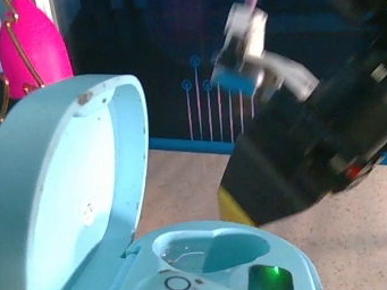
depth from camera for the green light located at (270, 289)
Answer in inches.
3.0 in
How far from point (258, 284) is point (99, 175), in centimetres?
4.0 cm
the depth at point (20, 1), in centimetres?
51.9 cm
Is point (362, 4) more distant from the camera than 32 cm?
nope
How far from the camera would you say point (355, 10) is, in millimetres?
238 mm
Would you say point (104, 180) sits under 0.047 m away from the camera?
nope
